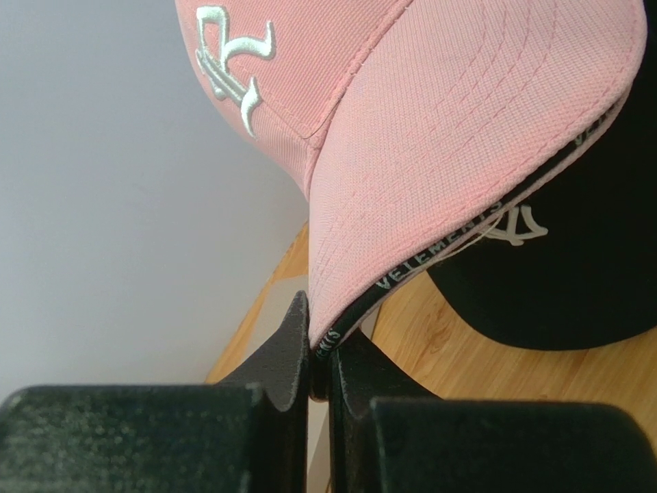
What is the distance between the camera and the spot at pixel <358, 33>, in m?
Roughly 0.13 metres.
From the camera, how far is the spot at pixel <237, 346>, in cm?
Roughly 62 centimetres.
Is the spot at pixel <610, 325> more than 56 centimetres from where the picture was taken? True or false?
False.
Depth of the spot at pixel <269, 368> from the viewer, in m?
Roughly 0.09 metres.
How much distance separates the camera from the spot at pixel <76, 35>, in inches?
Roughly 19 inches.
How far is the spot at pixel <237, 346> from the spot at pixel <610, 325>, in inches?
Roughly 19 inches.
